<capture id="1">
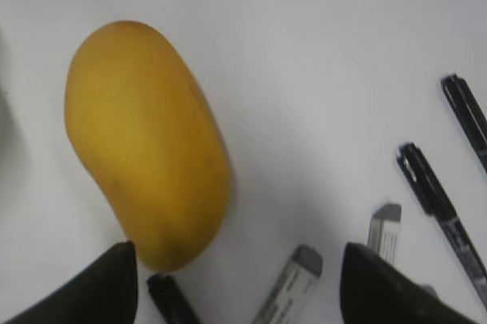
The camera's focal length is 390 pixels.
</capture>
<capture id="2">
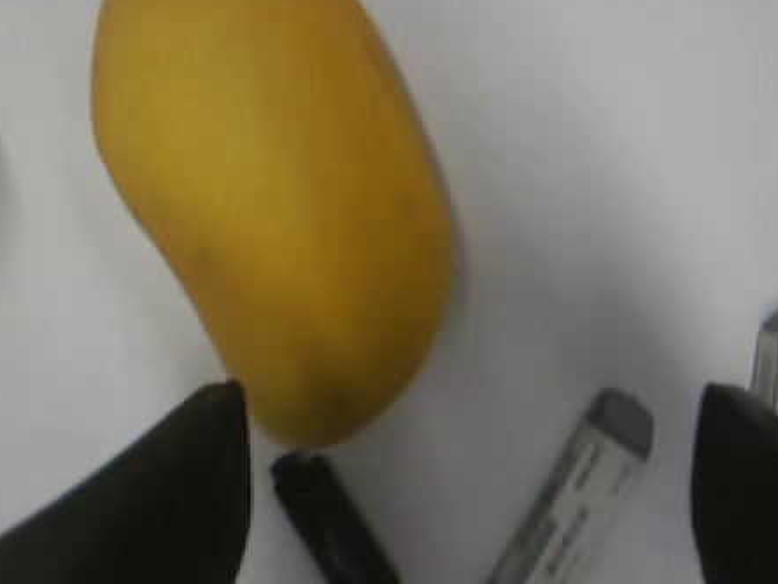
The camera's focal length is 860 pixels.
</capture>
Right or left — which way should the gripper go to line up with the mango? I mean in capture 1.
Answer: left
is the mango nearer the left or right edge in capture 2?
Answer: left
